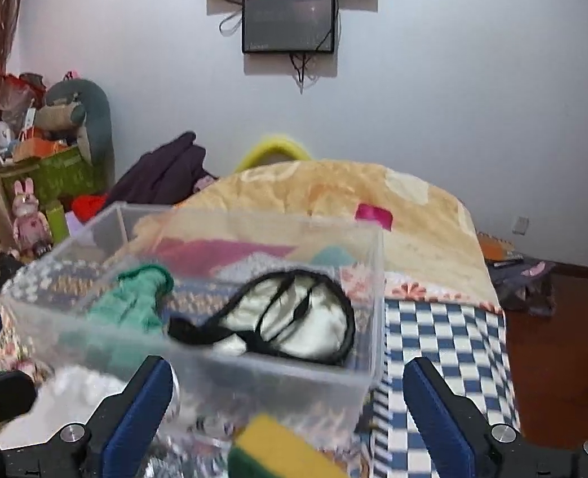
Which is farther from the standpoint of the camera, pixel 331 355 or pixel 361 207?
pixel 361 207

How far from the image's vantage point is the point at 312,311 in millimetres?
251

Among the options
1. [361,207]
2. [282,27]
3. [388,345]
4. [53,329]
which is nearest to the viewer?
[53,329]

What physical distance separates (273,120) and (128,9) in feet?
3.306

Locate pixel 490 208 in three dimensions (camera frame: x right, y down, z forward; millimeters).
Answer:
(1001, -176, 1578)

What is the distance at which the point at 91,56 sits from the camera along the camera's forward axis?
1493 mm

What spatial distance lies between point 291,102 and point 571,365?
1.681 m

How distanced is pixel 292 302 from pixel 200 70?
157.8cm

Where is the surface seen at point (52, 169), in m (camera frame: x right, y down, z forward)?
(-1.120, -0.356, 1.331)

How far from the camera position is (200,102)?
1.572 m

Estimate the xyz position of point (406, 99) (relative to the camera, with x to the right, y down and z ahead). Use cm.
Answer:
(50.7, -63.7, 143.5)

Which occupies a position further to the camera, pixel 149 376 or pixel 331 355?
pixel 331 355

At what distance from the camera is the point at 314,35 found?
1.308 m

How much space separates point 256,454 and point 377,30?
161.1 centimetres

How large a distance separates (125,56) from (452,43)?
158.8 centimetres

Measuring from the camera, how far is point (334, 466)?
14.5 centimetres

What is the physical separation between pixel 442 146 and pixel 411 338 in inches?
57.78

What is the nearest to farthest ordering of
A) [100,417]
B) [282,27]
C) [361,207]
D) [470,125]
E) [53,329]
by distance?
[100,417] < [53,329] < [361,207] < [282,27] < [470,125]

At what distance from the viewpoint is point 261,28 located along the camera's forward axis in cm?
132.0

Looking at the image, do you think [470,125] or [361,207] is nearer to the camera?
[361,207]

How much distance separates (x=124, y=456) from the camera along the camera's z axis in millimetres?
63

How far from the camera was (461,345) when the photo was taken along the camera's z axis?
0.837ft

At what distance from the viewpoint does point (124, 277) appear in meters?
0.294
